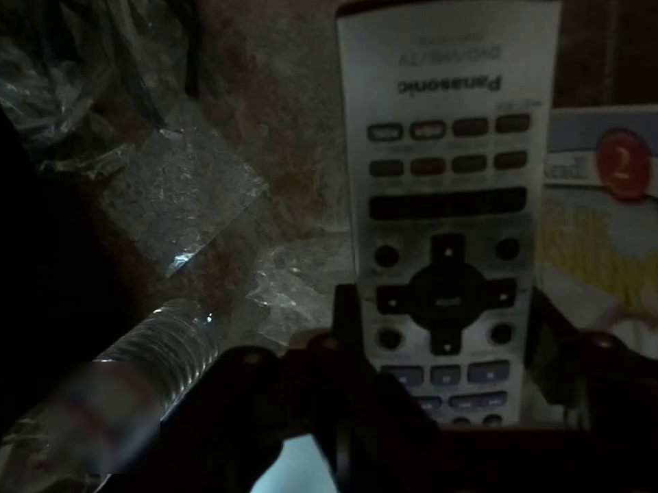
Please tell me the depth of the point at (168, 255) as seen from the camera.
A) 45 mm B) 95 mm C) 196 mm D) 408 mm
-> D) 408 mm
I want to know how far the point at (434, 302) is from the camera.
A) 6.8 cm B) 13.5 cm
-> B) 13.5 cm
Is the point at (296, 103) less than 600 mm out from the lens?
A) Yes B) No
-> A) Yes
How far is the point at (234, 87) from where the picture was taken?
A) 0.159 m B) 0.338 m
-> B) 0.338 m
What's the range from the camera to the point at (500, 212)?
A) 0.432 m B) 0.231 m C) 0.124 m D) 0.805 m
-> C) 0.124 m
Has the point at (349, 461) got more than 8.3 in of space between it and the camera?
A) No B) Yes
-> A) No
